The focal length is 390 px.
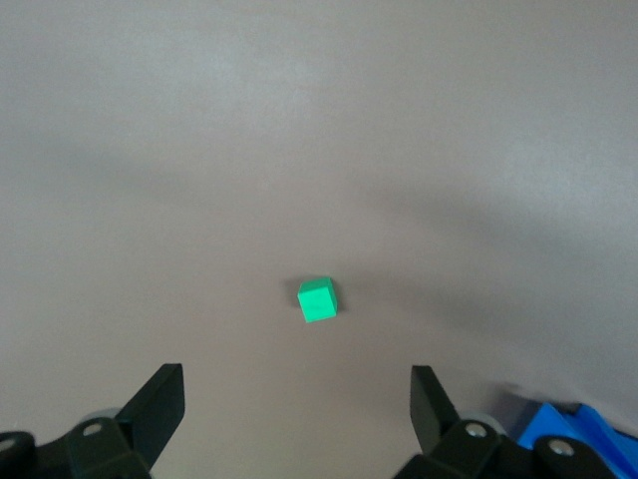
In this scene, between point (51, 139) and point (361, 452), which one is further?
point (361, 452)

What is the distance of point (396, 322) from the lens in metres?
0.440

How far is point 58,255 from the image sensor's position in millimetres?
451

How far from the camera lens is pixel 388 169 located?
39.7 cm

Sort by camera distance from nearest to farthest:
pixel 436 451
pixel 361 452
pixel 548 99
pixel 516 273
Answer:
pixel 436 451 < pixel 548 99 < pixel 516 273 < pixel 361 452

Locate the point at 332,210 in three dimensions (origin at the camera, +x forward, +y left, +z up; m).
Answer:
(0.412, -0.011, 0.036)

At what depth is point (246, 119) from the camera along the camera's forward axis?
1.295ft

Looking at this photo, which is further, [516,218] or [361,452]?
[361,452]

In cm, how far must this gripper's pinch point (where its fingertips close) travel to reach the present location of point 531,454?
9.2

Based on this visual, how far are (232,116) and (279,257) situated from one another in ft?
0.515

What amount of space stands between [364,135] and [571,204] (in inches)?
8.83

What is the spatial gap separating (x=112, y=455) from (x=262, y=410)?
0.423 meters

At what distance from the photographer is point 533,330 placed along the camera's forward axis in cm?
42.8

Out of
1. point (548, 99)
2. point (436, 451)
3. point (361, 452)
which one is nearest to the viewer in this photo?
point (436, 451)

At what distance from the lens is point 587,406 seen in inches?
17.38

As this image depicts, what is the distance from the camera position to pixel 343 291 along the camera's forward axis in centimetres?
43.5

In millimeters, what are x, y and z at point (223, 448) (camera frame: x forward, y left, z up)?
(499, 127, -266)

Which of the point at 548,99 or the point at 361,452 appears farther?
the point at 361,452

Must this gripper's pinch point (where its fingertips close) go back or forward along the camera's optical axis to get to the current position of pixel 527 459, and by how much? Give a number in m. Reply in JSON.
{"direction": "back", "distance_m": 0.065}

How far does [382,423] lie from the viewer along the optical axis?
472 millimetres

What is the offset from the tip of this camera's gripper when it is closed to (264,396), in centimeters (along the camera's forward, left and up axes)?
(31.2, 6.0, -12.6)

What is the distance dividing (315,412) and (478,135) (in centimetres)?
36.9

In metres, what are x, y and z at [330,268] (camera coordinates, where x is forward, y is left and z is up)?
(0.430, -0.010, -0.028)

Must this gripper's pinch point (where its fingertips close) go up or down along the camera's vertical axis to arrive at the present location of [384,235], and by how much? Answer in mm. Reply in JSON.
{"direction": "up", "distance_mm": 72}

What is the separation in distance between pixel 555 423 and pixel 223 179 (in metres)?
0.436

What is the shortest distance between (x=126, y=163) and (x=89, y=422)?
0.370 meters

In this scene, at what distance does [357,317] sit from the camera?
0.442 m
